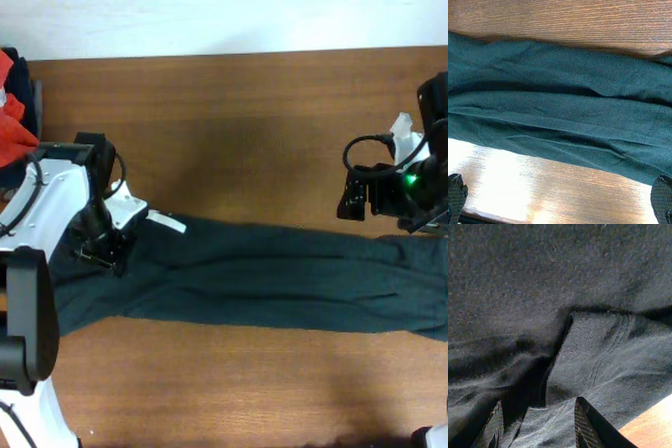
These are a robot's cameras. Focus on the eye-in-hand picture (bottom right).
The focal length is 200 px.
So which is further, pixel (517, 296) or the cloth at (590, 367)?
The cloth at (590, 367) is further.

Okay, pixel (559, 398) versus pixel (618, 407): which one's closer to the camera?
pixel (559, 398)

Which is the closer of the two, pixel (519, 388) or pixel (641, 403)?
I'd say pixel (519, 388).

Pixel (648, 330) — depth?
Pixel (648, 330) sits about 0.09 metres away.

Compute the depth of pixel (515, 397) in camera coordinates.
It's 0.10 metres away.

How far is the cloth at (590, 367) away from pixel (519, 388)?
About 0.04 metres apart.

